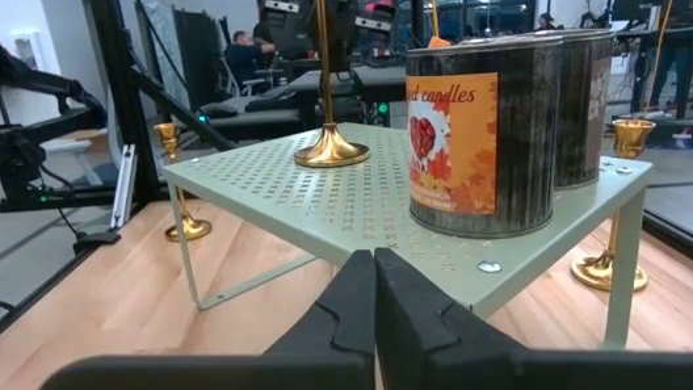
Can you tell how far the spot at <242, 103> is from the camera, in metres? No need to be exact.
About 1.35 metres.
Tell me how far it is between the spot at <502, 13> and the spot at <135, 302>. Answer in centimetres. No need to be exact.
About 404 centimetres.
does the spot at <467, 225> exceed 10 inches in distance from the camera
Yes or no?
No.
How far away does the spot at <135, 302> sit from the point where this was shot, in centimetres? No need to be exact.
About 45 centimetres.
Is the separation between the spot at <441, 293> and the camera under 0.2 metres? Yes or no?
Yes.
